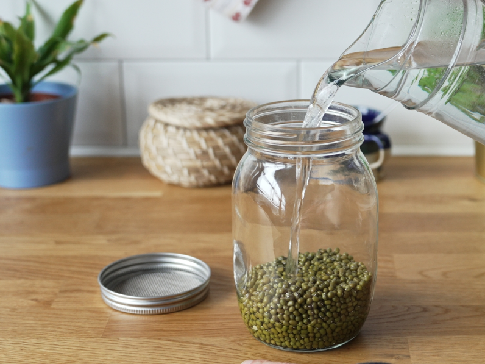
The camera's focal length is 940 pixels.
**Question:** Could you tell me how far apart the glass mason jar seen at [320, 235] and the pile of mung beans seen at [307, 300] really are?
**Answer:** Around 5.7 cm, point to point.

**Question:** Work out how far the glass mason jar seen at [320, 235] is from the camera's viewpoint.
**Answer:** 68.3 cm or so.

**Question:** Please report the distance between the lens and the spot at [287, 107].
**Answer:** Approximately 68.8 cm.

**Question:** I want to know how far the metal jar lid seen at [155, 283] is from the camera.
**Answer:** 75.1 cm, roughly.

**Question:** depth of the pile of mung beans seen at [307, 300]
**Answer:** That's 64.5 cm.

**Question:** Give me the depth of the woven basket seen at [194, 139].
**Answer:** Maybe 90.8 cm.

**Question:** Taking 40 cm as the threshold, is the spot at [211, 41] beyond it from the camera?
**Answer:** yes

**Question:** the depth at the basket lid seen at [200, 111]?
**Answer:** 92.7 cm from the camera.

